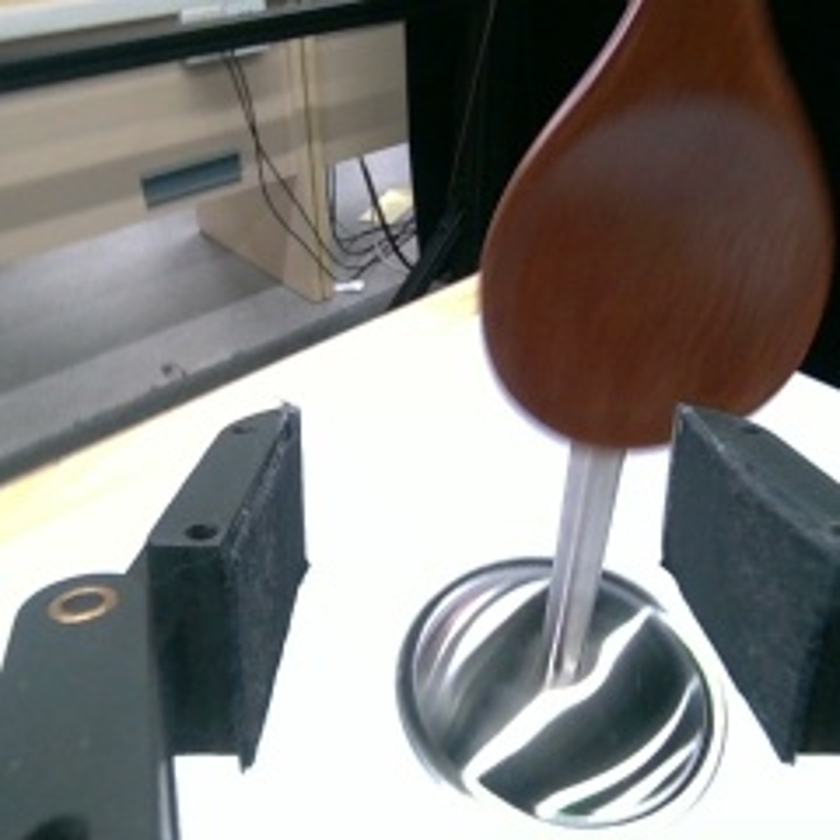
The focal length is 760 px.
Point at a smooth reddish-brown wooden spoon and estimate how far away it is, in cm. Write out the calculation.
Pixel: (656, 218)
Edges: (488, 231), (834, 231)
Size in pixels = 834 - 488 = 346 px
Actual size: about 8.4 cm
Distance = focal length * actual size / size in pixels = 760 * 8.4 / 346 = 18.5 cm
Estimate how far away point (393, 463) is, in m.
0.470
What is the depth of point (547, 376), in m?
0.218
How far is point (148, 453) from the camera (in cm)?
51.3
